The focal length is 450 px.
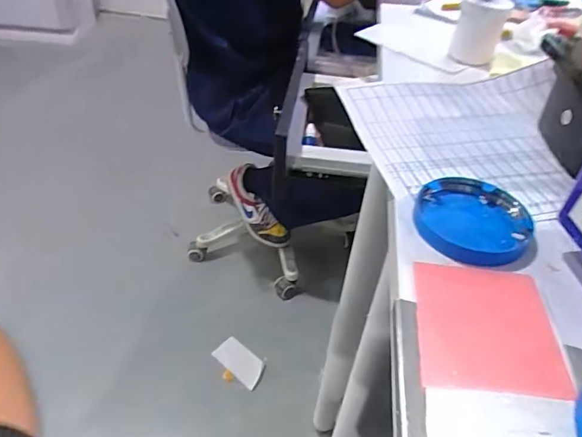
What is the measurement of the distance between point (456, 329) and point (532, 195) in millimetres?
162

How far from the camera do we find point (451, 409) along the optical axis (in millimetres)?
215

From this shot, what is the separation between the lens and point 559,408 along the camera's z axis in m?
0.216

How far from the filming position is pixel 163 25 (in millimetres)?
2620

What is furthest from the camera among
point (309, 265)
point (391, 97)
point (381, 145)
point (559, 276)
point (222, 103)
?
point (309, 265)

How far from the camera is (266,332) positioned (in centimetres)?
137.3

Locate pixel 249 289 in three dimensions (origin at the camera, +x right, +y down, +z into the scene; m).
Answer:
(-0.131, 0.223, 1.427)

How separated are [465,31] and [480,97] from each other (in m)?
0.134

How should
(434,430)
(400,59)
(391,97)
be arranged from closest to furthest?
1. (434,430)
2. (391,97)
3. (400,59)

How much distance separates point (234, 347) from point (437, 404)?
101.6 centimetres

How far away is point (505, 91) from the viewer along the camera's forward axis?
0.484m

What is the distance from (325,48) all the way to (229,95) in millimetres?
243

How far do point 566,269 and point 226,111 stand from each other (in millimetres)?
875

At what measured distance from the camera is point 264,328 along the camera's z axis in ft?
4.527

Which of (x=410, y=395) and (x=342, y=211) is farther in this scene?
(x=342, y=211)

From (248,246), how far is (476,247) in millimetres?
1166

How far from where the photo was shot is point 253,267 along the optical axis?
142.3cm

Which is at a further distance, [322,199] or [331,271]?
[331,271]

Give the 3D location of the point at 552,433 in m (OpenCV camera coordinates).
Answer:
(0.120, 0.099, 0.207)

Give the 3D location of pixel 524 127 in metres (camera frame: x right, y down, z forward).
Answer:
(0.227, -0.088, 0.440)

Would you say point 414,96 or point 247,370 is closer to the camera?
point 414,96

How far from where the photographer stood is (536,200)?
352 mm

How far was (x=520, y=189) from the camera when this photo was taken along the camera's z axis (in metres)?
0.357
